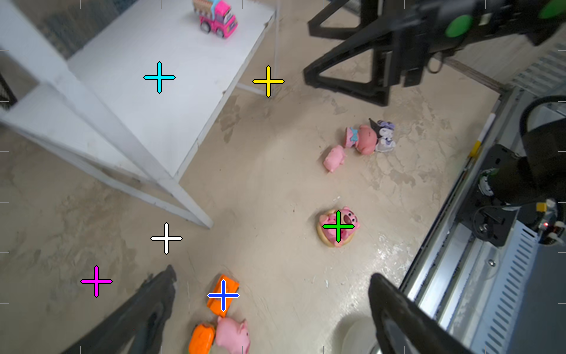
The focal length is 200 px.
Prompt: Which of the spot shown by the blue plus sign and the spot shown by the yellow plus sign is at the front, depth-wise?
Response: The spot shown by the blue plus sign.

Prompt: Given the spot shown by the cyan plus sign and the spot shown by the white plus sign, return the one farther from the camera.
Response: The spot shown by the white plus sign.

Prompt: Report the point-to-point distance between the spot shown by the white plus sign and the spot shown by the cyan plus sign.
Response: Around 22.2 cm.

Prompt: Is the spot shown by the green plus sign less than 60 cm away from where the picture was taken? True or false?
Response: True.

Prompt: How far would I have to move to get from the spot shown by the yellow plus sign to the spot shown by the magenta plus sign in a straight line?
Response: Around 45.9 cm.

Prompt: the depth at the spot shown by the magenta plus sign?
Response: Around 28.8 cm.

